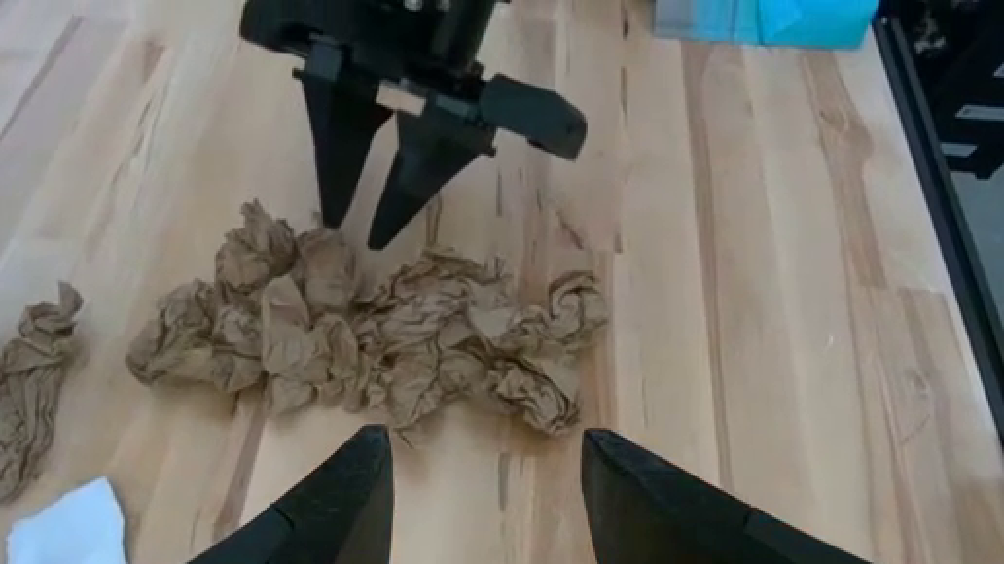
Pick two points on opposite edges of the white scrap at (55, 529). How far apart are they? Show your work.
Actual size ~ 5.2 cm
Edges: (9, 530), (122, 528)
Size in pixels = sqrt((122 - 9)**2 + (530 - 528)**2) = 113 px
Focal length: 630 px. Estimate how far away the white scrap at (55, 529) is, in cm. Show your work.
Distance = focal length * actual size / size in pixels = 630 * 5.2 / 113 = 29.0 cm
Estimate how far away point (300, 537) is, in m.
0.066
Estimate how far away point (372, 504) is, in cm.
8.1
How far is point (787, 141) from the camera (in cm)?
40.1
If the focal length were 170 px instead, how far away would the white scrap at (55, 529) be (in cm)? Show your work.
Distance = focal length * actual size / size in pixels = 170 * 5.2 / 113 = 7.8 cm
